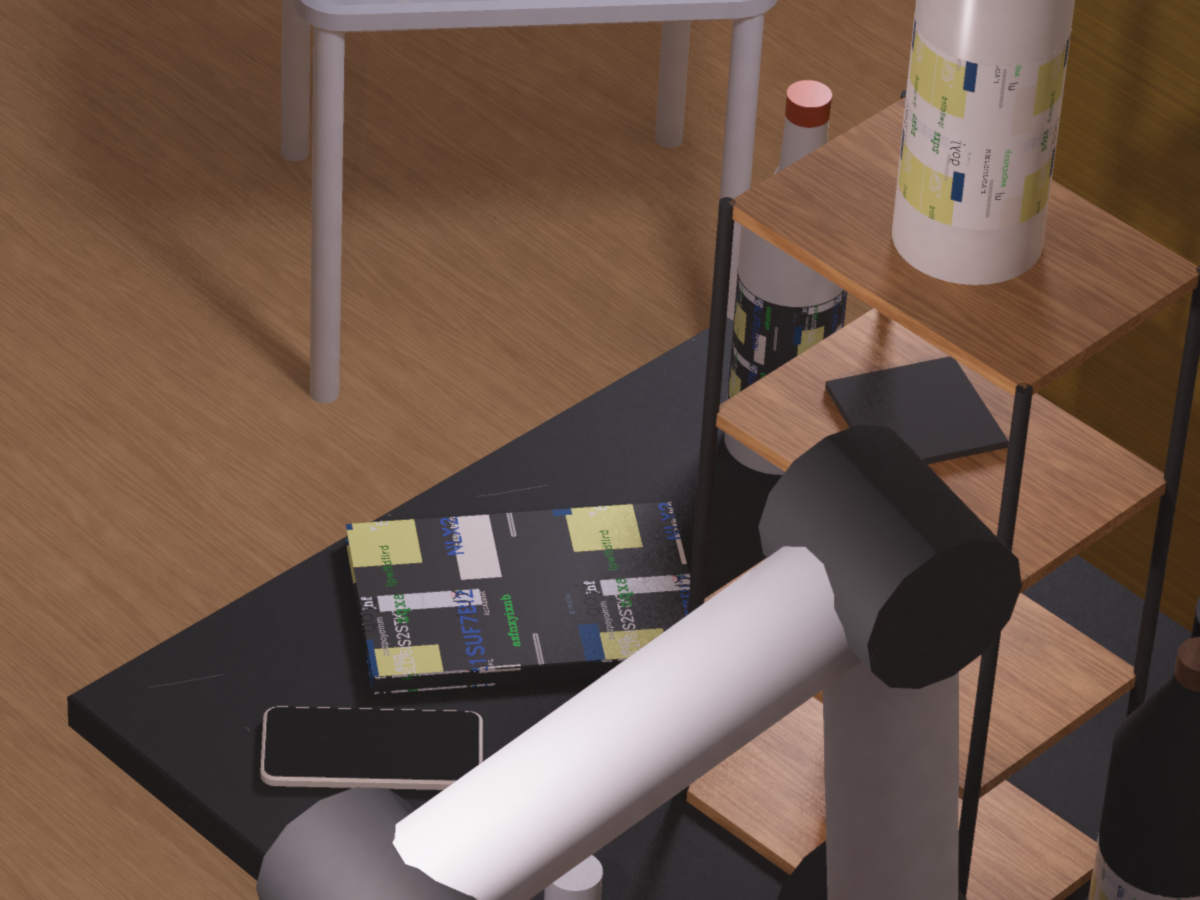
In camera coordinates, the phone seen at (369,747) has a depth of 324 cm.
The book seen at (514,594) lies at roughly 335 cm from the camera.
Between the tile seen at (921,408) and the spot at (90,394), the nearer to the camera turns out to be the tile seen at (921,408).
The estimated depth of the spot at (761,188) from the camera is 293 cm.
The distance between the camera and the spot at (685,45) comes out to 499 cm.
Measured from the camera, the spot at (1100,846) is 299 cm away.
